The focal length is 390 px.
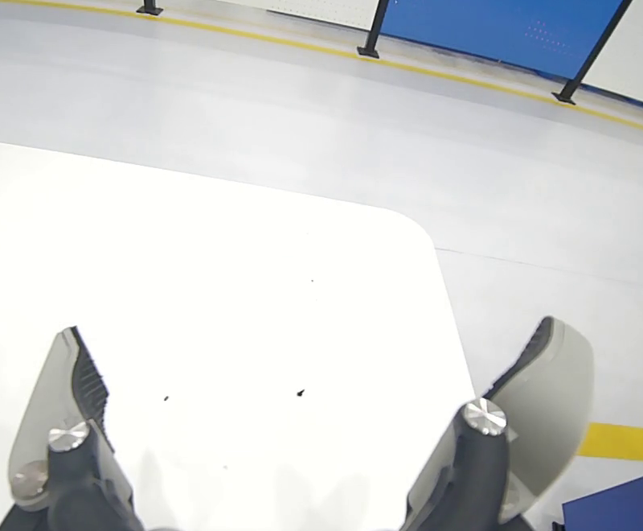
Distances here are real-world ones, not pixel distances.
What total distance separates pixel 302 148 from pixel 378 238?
1.37m

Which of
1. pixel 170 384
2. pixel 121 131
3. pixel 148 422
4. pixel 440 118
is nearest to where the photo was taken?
pixel 148 422

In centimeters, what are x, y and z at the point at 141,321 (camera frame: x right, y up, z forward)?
(-13.8, -4.2, 27.8)

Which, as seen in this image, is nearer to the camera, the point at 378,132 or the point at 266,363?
the point at 266,363

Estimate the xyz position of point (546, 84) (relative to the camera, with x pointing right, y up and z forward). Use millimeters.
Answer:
(1552, 1251, 2842)

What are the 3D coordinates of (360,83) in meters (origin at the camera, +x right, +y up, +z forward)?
(0.204, 1.013, 2.264)

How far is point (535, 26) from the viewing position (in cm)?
254.9

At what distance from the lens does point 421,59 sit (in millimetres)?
2718

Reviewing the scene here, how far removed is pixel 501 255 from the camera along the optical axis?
1.50 m

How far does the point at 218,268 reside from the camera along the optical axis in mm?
333

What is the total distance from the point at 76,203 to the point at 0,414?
210 millimetres

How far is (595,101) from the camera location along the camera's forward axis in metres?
2.94

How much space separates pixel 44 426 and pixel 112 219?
30.8cm

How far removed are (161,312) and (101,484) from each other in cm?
23.8

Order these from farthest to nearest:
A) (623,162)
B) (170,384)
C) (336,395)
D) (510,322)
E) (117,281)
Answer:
(623,162)
(510,322)
(117,281)
(336,395)
(170,384)

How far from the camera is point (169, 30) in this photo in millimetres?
2273

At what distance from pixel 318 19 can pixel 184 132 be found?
1444 millimetres

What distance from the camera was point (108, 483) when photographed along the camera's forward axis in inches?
2.71

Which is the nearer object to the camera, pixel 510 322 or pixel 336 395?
pixel 336 395

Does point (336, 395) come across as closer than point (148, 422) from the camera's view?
No

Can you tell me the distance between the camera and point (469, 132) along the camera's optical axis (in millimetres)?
2145

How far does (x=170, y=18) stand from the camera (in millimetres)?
2414
